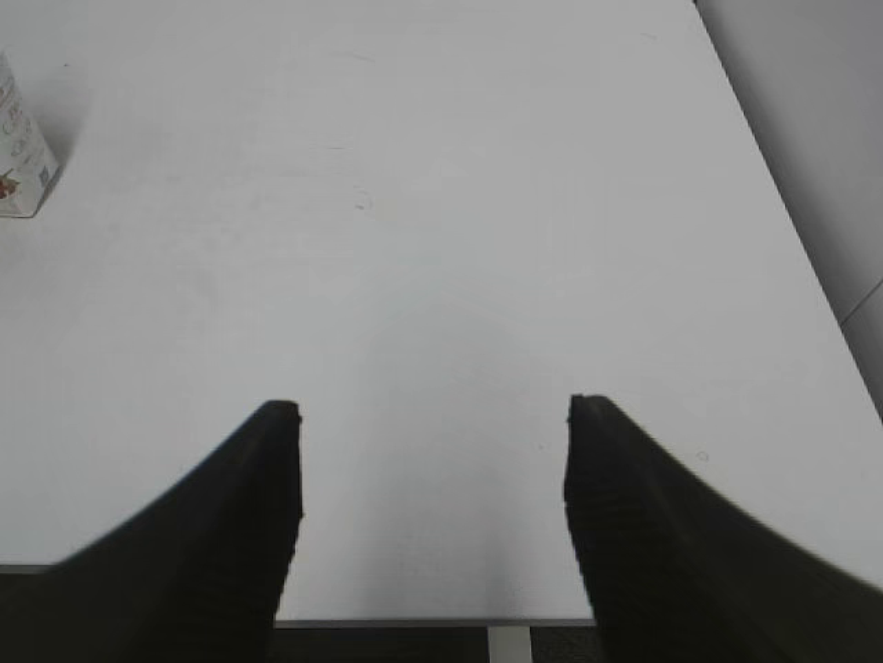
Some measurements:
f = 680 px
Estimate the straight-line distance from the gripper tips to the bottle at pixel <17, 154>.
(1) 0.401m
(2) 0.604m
1

